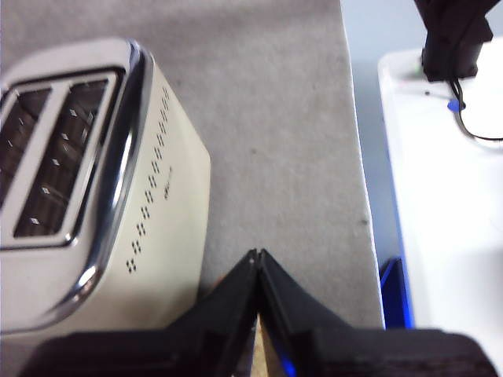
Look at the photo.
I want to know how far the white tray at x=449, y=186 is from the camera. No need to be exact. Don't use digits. three hundred seventy-seven millimetres
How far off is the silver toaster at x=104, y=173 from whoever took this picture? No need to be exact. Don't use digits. two hundred forty-three millimetres
